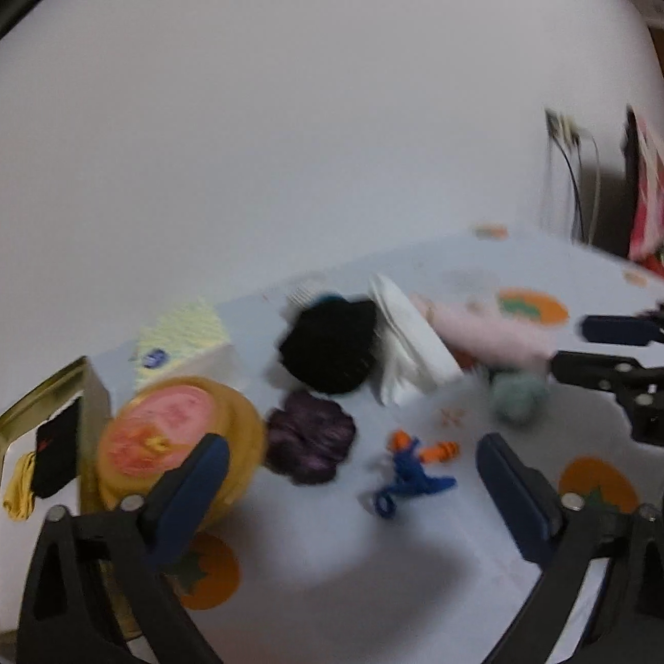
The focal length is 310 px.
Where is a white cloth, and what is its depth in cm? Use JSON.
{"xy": [407, 337], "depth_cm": 21.5}
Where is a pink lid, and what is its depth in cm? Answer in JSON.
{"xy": [177, 440], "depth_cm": 13.5}
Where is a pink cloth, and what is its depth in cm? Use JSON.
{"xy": [494, 332], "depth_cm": 21.9}
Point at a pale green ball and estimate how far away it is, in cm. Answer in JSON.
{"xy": [517, 399], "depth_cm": 17.5}
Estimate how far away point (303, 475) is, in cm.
16.0
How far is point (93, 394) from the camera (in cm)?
20.6
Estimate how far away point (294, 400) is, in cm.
18.4
